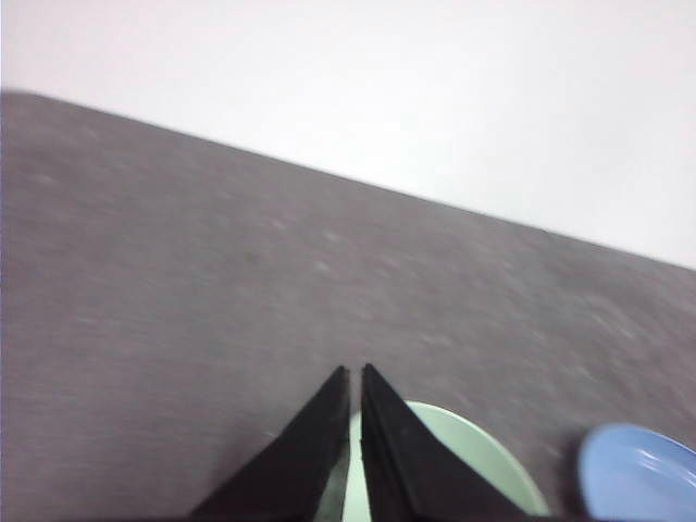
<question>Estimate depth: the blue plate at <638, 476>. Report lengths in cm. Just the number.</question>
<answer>42.3</answer>
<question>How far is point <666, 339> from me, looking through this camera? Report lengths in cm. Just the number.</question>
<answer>68.5</answer>
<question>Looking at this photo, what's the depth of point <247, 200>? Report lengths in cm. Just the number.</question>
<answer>60.7</answer>
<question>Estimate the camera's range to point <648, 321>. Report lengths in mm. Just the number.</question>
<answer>717</answer>
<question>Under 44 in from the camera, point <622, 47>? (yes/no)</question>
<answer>Yes</answer>
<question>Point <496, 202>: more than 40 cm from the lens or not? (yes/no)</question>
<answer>Yes</answer>
